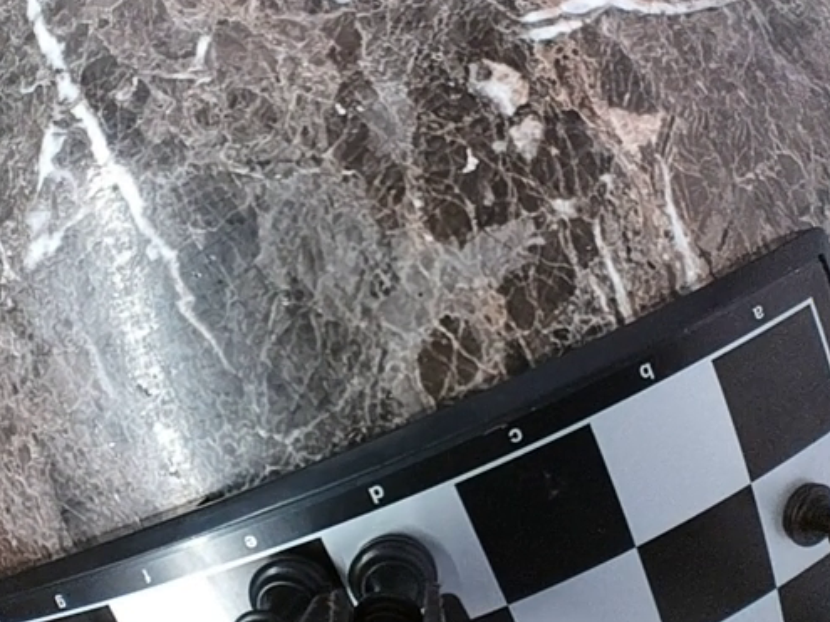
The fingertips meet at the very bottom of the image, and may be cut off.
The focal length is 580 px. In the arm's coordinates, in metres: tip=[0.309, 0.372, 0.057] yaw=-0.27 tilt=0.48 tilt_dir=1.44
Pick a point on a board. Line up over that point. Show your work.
Board: pixel (594, 502)
Going straight down, the gripper lands at: (391, 582)
Error right in the picture ≈ 0.043 m
Error up in the picture ≈ 0.015 m
Picture right, in the arm's axes = (cos(yaw), sin(yaw)) = (cos(-0.27), sin(-0.27)) = (0.964, -0.267)
Picture up, in the arm's axes = (-sin(yaw), cos(yaw)) = (0.267, 0.964)
Move = error right · picture right + error up · picture up = 0.043 · (0.964, -0.267) + 0.015 · (0.267, 0.964) = (0.045, 0.003) m
Target = tip + move = (0.309, 0.372) + (0.045, 0.003) = (0.354, 0.375) m
Distance to move = √(0.045² + 0.003²) = 0.045 m
Already lined up (within 0.02 m)? 0.045 ≥ 0.02, so no
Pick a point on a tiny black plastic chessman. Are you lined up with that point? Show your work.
Tiny black plastic chessman: pixel (814, 518)
Going straight down, the gripper lands at: (391, 582)
Error right in the picture ≈ 0.097 m
Error up in the picture ≈ 0.008 m
Picture right, in the arm's axes = (cos(yaw), sin(yaw)) = (cos(-0.27), sin(-0.27)) = (0.964, -0.267)
Picture up, in the arm's axes = (-sin(yaw), cos(yaw)) = (0.267, 0.964)
Move = error right · picture right + error up · picture up = 0.097 · (0.964, -0.267) + 0.008 · (0.267, 0.964) = (0.096, -0.018) m
Target = tip + move = (0.309, 0.372) + (0.096, -0.018) = (0.405, 0.354) m
Distance to move = √(0.096² + (-0.018)²) = 0.098 m
Lined up (within 0.02 m)? 0.098 ≥ 0.02, so no
